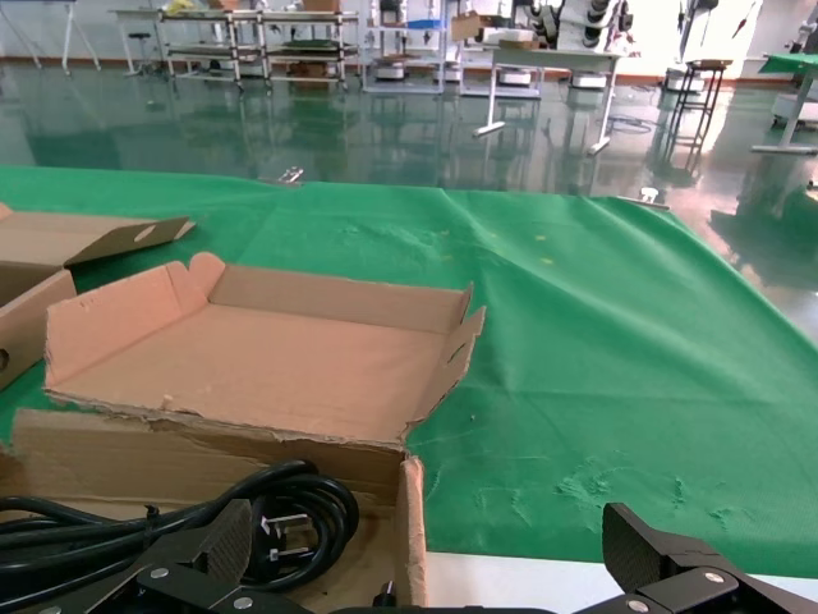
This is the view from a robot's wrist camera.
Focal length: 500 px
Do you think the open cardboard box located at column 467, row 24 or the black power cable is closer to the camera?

the black power cable

